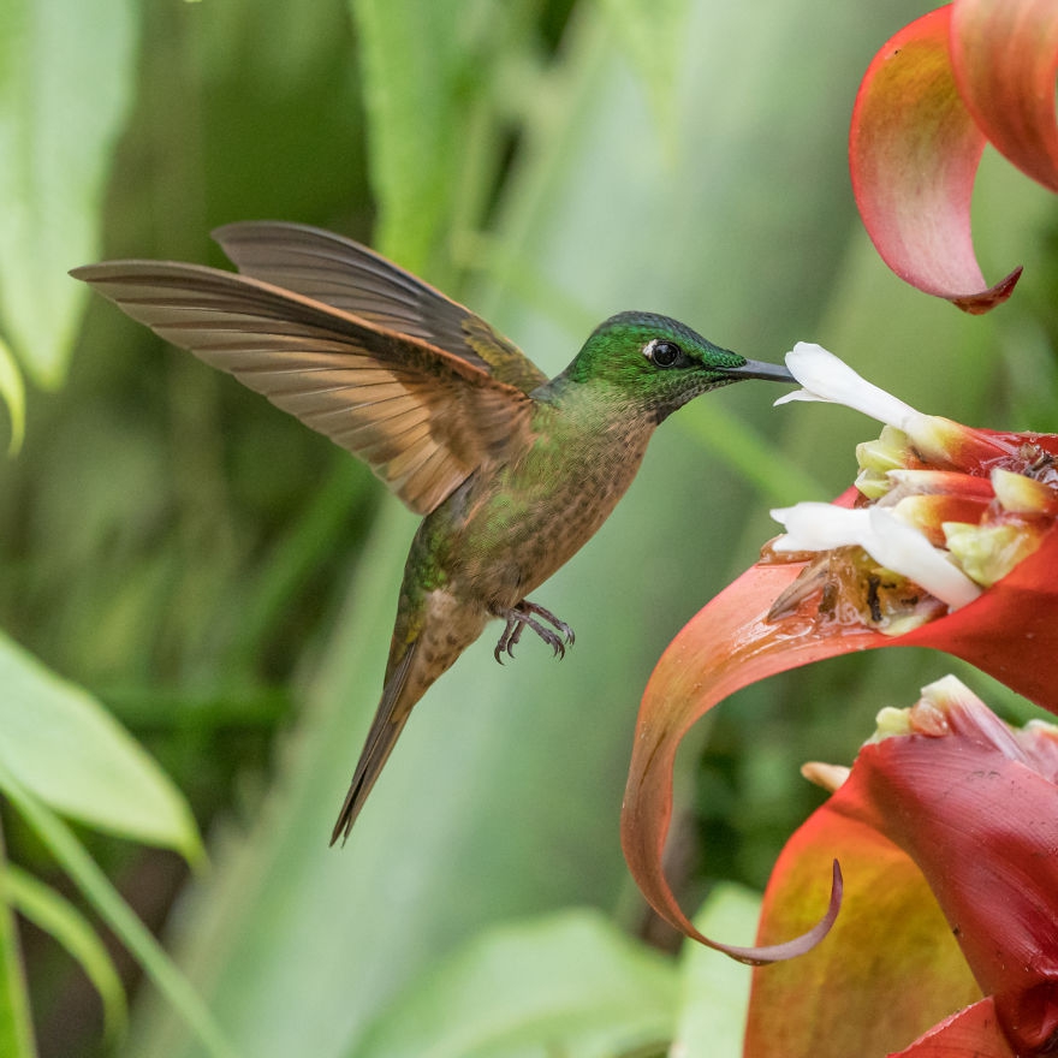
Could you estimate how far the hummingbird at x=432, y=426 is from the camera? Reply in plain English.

The z-distance from the camera to the hummingbird at x=432, y=426 is 28.7 cm.

